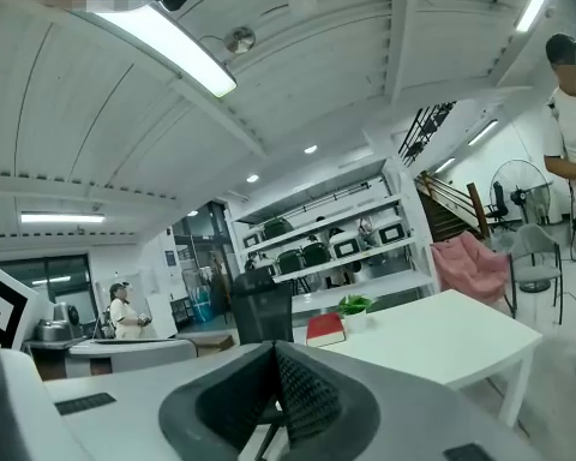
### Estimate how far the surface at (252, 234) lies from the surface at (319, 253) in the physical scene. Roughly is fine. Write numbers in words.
three feet

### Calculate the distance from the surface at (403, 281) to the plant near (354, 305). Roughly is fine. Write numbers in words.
four feet

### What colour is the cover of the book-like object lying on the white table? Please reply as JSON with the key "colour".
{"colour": "red"}

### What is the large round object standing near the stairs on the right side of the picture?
A large fan

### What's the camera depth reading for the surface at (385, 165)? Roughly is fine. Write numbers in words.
seven feet

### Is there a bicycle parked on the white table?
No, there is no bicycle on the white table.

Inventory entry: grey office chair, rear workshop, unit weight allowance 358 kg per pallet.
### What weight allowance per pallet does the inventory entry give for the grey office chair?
The inventory entry gives a weight allowance of 358 kg per pallet.

